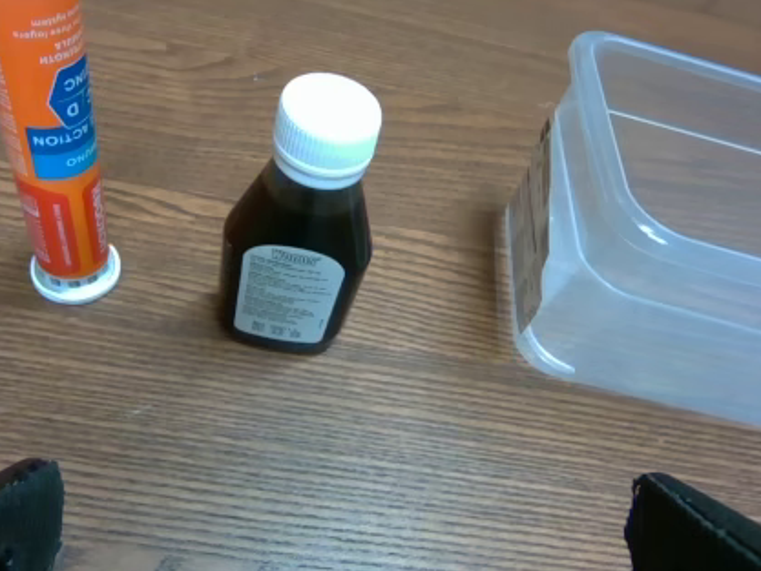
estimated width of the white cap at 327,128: 2.8 cm.
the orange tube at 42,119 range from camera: 16.9 cm.
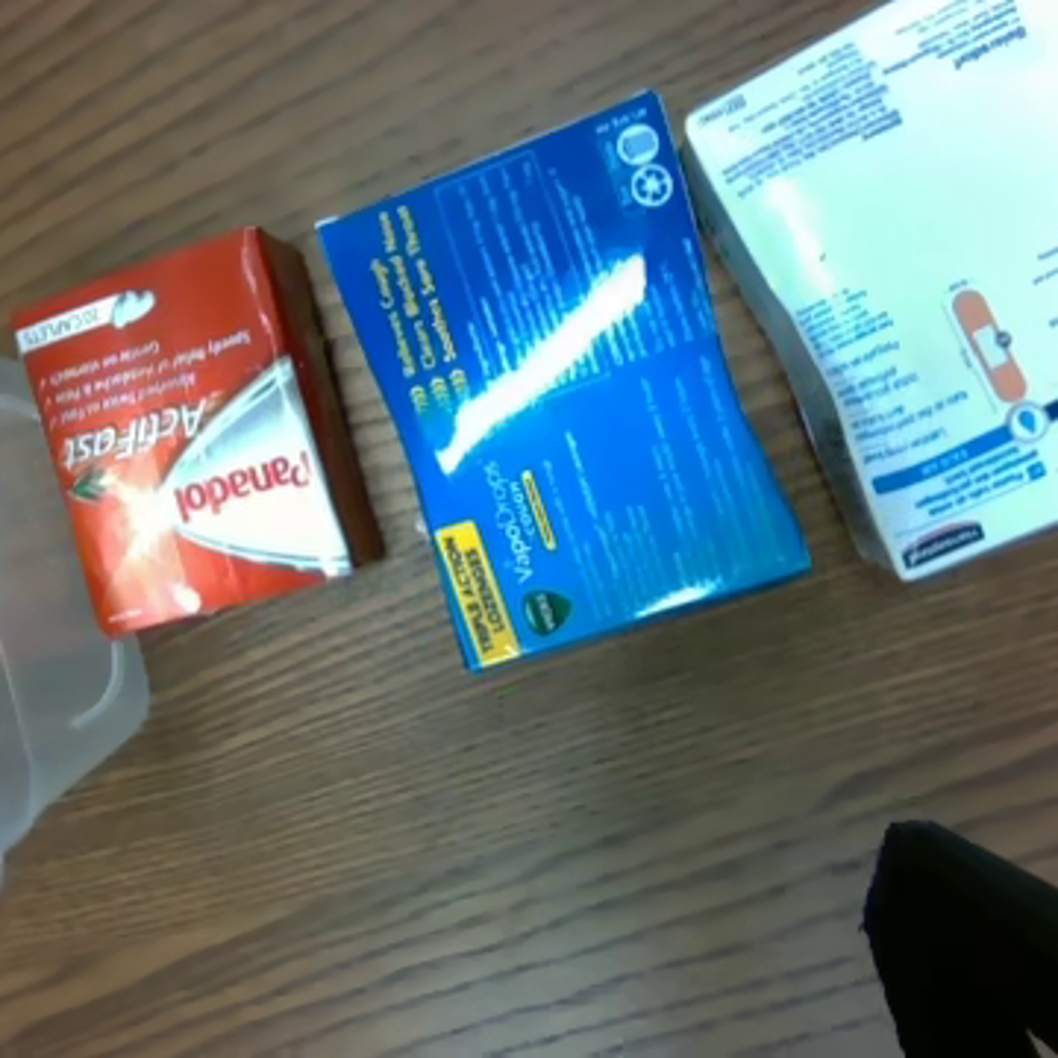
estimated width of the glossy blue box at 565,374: 7.2 cm.
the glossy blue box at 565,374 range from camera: 21.1 cm.
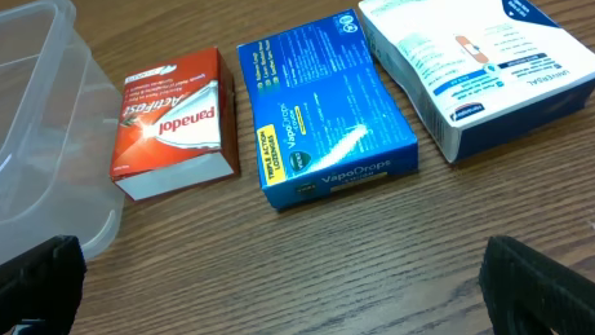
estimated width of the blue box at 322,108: 7.4 cm.
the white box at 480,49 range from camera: 21.4 cm.
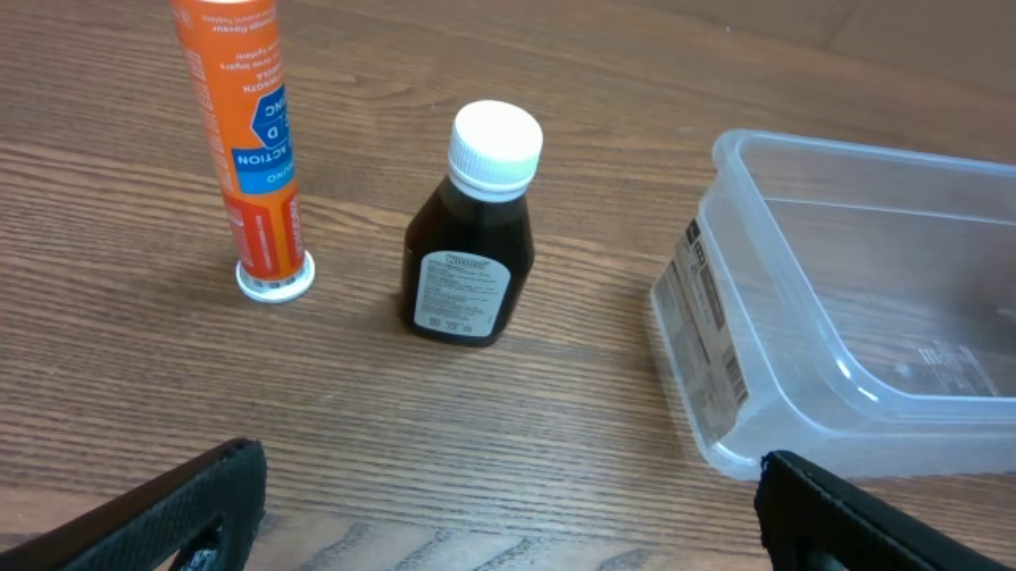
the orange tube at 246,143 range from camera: 16.9 cm.
